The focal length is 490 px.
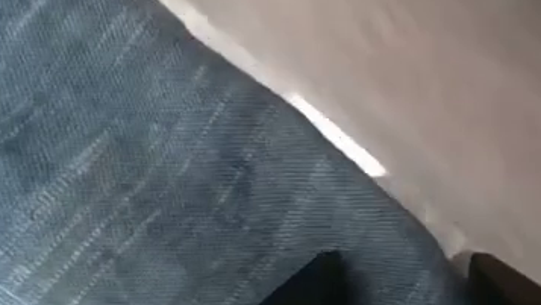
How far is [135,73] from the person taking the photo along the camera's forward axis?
0.115 metres

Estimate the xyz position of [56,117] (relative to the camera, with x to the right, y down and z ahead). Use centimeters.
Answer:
(-4.5, -0.7, 11.5)

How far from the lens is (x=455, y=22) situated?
109 mm

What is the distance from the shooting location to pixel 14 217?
11.4cm

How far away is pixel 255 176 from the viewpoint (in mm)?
109

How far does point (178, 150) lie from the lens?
112 millimetres

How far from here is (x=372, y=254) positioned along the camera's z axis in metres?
0.102

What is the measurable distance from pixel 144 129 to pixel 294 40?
1.51 inches

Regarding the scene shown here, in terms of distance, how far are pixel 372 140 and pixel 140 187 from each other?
0.168 feet

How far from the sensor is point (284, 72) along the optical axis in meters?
0.113

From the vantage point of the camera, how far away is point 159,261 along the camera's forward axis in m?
0.109

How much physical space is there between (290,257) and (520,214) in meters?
0.052

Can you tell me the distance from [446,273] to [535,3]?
2.57 inches

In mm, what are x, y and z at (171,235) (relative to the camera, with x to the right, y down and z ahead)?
(-21, 18, 110)

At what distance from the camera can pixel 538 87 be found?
0.104m

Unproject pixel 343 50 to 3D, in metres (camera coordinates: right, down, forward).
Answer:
(0.017, -0.023, 0.112)

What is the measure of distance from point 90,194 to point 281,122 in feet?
0.143

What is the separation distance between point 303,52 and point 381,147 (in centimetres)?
2.8
